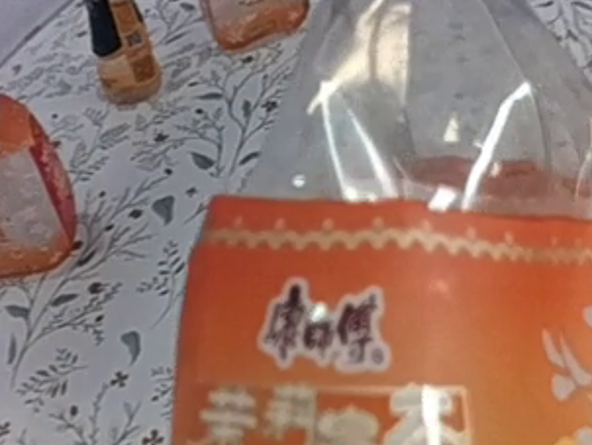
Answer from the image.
Input: How far is pixel x=69, y=369 from me, looking through this camera?
Output: 446mm
Input: Guess how far pixel x=422, y=85 is from the lens.
Output: 69mm
Input: What is the depth value of pixel x=40, y=85?
Output: 718mm
Input: ok so pixel x=410, y=375 and pixel x=10, y=130, which one is further away from the camera in this shot
Output: Pixel x=10, y=130
Input: Estimate how far pixel x=410, y=375 lies from pixel x=422, y=85 in the physical scene.
Output: 33mm
Input: Does the camera see pixel x=44, y=432 at a greater distance than pixel x=463, y=173? Yes or no?
Output: Yes
Input: How far are pixel x=10, y=130 and pixel x=40, y=85 from each other?
Output: 316mm
